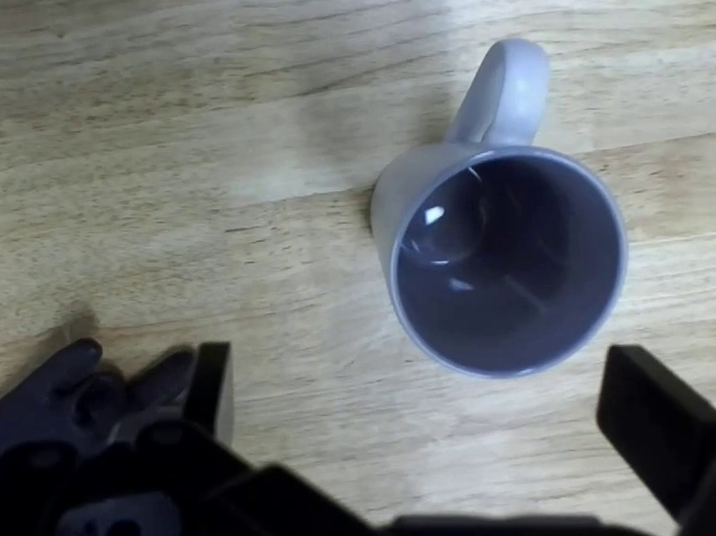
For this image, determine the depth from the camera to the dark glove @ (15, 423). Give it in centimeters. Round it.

36

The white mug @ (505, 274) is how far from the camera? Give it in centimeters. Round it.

33

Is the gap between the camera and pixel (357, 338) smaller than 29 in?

yes

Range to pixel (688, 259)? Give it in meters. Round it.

0.39

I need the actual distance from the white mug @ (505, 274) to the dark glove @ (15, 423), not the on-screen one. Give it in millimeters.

272

